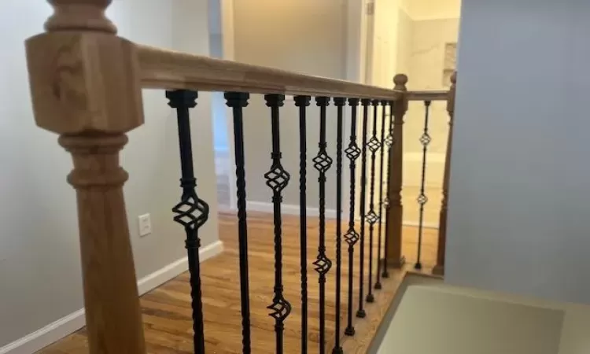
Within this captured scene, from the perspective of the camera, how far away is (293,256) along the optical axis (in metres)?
2.70

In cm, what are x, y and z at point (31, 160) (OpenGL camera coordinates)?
(-104, 6, -168)

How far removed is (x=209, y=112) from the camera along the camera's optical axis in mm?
2607

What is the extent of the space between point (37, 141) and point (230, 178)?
2169 millimetres

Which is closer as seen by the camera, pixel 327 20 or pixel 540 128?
pixel 540 128

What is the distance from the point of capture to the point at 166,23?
219 cm

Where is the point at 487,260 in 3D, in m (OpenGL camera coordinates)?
(1.04, -0.45, -2.30)

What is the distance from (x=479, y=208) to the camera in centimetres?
225

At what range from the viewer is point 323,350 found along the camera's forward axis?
1536 millimetres

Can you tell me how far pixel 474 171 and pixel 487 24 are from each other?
73 centimetres

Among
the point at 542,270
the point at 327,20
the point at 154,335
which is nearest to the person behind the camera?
the point at 154,335

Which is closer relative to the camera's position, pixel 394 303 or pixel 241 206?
pixel 241 206

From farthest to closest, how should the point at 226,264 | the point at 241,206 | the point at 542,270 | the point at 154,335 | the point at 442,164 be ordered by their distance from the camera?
the point at 442,164 → the point at 226,264 → the point at 542,270 → the point at 154,335 → the point at 241,206

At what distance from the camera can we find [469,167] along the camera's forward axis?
87.6 inches

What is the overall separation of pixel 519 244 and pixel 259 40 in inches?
97.6

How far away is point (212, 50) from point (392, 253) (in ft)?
16.8

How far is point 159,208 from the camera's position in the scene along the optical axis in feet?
7.55

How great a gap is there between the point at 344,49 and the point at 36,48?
3.00 metres

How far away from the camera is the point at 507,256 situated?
2252mm

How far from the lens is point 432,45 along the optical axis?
17.3ft

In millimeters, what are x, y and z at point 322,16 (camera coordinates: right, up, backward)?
(219, 1264, -3336)

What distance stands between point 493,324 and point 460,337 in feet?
0.78

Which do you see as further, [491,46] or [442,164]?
[442,164]
